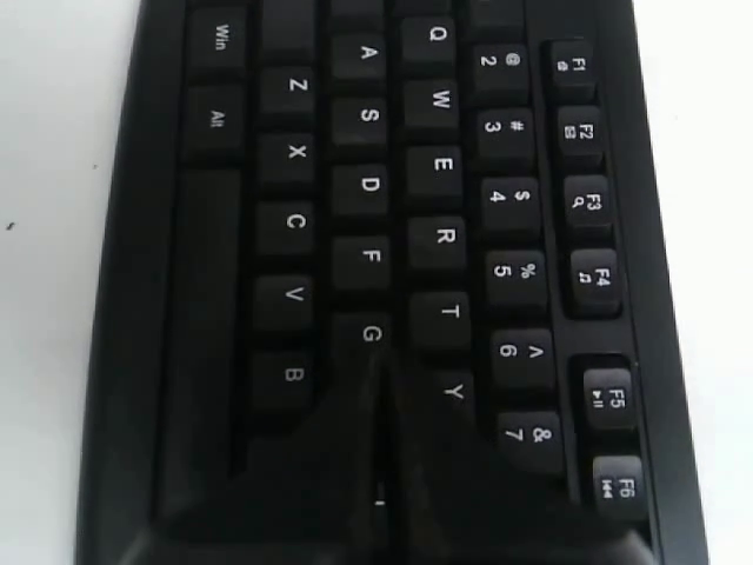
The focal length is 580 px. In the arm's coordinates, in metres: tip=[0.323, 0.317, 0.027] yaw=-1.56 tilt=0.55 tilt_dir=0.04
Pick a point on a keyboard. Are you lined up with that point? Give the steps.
Keyboard: at (417, 177)
Where the gripper would land: (382, 415)
Gap right in the image ≈ 0.009 m
Gap up in the image ≈ 0.060 m
Image right, in the arm's axes = (cos(yaw), sin(yaw)) = (cos(-1.56), sin(-1.56)) = (0.011, -1.000)
Image up, in the arm's axes = (-sin(yaw), cos(yaw)) = (1.000, 0.011)
Move = gap right × image right + gap up × image up = 0.009 × (0.011, -1.000) + 0.060 × (1.000, 0.011) = (0.060, -0.008) m
Goal = tip + move = (0.323, 0.317) + (0.060, -0.008) = (0.383, 0.309) m
Length of the move = √(0.060² + (-0.008)²) = 0.061 m
Lined up (within 0.02 m)? 0.061 ≥ 0.02, so no
